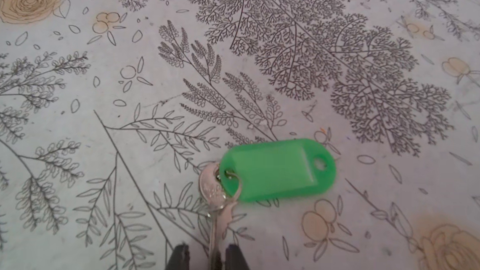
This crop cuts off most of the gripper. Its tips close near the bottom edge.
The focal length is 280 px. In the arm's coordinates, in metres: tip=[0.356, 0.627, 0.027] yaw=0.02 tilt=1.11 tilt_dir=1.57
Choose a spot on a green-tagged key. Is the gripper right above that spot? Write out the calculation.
Green-tagged key: pixel (218, 201)
Spot straight below the gripper: (203, 266)
Offset right in the picture ≈ 0.006 m
Offset up in the picture ≈ 0.021 m
Picture right, in the arm's axes = (cos(yaw), sin(yaw)) = (cos(0.02), sin(0.02)) = (1.000, 0.020)
Picture up, in the arm's axes = (-sin(yaw), cos(yaw)) = (-0.020, 1.000)
Move = offset right * picture right + offset up * picture up = 0.006 * (1.000, 0.020) + 0.021 * (-0.020, 1.000) = (0.006, 0.021) m
New position = tip + move = (0.356, 0.627) + (0.006, 0.021) = (0.362, 0.648) m
Distance to move = sqrt(0.006^2 + 0.021^2) = 0.022 m
Lined up (within 0.02 m)? 0.022 >= 0.02, so no
